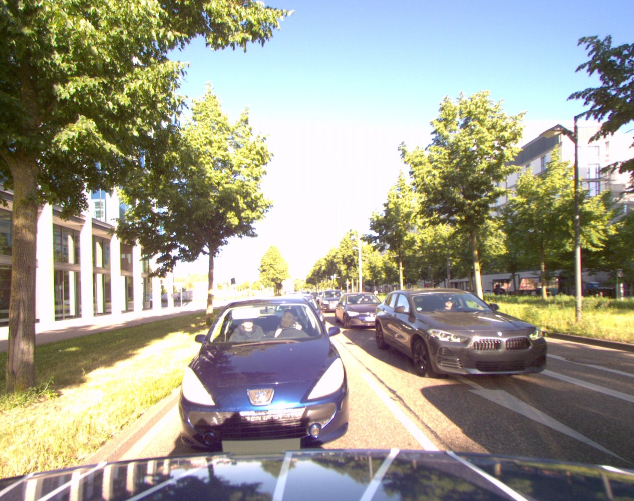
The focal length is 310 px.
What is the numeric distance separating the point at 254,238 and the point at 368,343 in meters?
9.78

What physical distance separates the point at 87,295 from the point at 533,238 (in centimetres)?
3385

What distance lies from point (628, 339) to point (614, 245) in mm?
34263

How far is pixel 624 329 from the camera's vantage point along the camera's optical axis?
9725 mm

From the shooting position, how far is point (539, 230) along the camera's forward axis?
92.0 ft

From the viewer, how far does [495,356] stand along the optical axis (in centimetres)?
462

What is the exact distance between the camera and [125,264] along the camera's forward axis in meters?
29.4

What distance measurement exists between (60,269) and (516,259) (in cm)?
5106

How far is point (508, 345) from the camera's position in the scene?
15.6ft

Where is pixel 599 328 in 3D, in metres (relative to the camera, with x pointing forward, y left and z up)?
(9.45, -8.02, -2.29)

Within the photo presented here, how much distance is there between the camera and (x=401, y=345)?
6213mm

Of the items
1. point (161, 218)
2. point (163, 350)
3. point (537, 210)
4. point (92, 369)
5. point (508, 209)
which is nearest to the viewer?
point (92, 369)

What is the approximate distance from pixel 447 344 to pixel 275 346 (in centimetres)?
263

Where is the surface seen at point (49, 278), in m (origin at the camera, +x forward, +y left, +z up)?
(17.22, 16.02, -1.60)

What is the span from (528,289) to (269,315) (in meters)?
52.0

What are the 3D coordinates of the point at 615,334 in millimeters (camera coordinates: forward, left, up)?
(8411, -7547, -2196)

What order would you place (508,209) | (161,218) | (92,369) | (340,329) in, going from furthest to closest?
(508,209), (161,218), (340,329), (92,369)

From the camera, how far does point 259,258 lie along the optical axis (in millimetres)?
52448

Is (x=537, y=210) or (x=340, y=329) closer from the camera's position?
(x=340, y=329)

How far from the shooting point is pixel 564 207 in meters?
24.4

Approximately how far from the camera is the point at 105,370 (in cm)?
619

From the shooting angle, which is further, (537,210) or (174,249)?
(537,210)

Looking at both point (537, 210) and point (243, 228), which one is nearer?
point (243, 228)
